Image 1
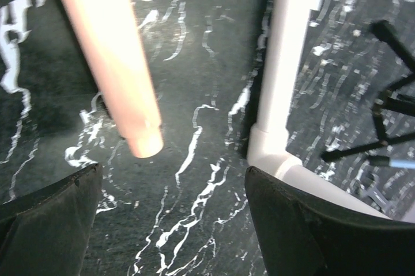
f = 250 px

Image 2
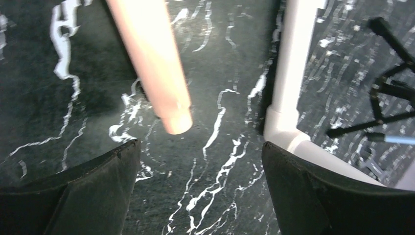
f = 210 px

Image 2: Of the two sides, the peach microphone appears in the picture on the left.
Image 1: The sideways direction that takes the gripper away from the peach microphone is right.
